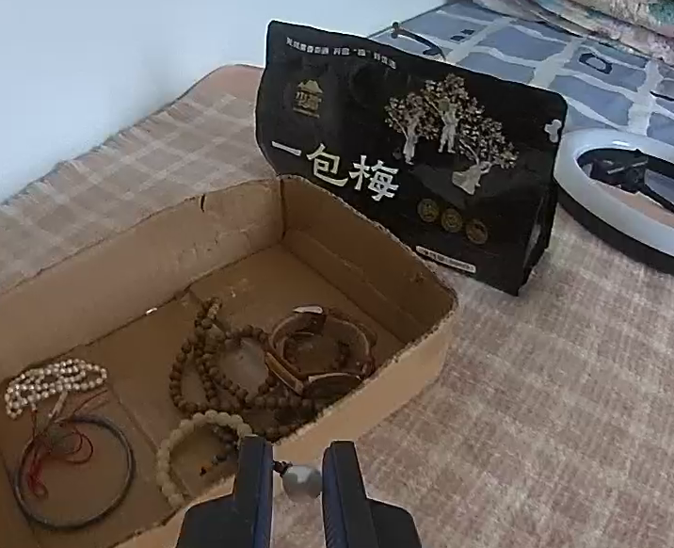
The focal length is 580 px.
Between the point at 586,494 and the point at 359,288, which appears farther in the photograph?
the point at 359,288

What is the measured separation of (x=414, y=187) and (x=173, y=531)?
280 mm

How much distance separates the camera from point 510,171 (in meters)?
0.355

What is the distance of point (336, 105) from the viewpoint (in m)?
0.414

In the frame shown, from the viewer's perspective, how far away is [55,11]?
45.0 centimetres

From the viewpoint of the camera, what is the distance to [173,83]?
0.613 metres

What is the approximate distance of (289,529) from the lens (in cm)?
26.3

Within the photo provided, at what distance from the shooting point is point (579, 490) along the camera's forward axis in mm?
280

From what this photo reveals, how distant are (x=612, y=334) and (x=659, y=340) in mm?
39

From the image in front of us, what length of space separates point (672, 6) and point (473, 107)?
84.1 centimetres

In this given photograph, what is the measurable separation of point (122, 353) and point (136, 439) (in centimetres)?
6.7

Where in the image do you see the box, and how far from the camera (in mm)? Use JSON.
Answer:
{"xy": [405, 372], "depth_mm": 288}

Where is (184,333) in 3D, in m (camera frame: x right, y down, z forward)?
(-0.095, 0.037, 0.352)

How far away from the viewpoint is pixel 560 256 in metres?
0.433

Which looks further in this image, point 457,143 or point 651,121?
point 651,121

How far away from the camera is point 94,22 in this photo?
491 millimetres

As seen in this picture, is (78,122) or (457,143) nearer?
(457,143)

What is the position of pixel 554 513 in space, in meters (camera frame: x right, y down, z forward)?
(0.117, 0.123, 0.271)
